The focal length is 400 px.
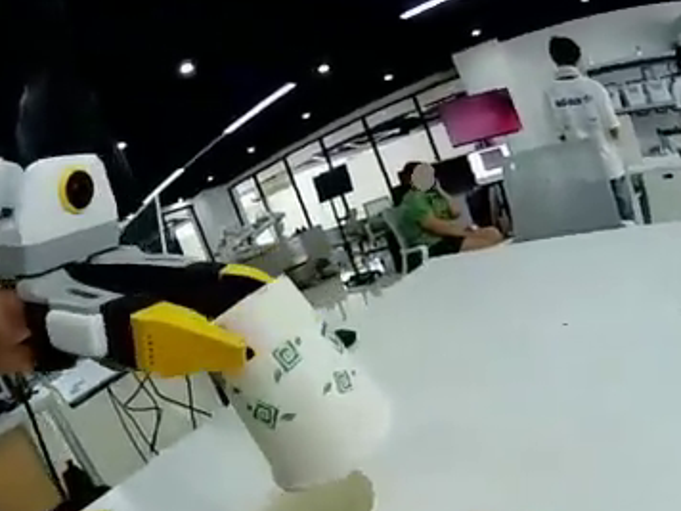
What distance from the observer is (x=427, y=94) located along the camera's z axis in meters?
5.278

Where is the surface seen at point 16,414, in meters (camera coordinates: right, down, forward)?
(-1.510, 0.687, 1.317)

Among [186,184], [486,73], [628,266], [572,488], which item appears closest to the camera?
[572,488]

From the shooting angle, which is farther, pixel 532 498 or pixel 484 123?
pixel 484 123

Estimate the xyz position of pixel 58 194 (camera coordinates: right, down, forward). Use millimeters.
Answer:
(-151, -41, 180)

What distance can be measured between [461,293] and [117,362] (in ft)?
2.607

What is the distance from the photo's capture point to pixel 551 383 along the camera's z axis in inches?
15.94

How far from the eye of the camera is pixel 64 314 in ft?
0.488

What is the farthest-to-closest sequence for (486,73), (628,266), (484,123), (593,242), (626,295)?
(486,73), (484,123), (593,242), (628,266), (626,295)

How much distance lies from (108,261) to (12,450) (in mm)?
1888

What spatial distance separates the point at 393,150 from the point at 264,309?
5608 millimetres

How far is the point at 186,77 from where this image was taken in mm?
3607

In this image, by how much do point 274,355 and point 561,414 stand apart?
0.340 m

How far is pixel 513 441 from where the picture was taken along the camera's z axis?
0.336m

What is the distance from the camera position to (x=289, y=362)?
0.512ft

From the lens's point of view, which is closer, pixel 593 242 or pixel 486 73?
pixel 593 242

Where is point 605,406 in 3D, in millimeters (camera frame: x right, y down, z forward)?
(278, 136, 326)

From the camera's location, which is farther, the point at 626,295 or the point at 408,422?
the point at 626,295

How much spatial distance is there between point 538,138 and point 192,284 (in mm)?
4916

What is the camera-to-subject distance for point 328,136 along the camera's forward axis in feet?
18.880

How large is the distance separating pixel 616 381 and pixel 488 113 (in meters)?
2.877

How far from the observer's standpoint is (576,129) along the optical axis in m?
1.973

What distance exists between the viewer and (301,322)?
16.7cm
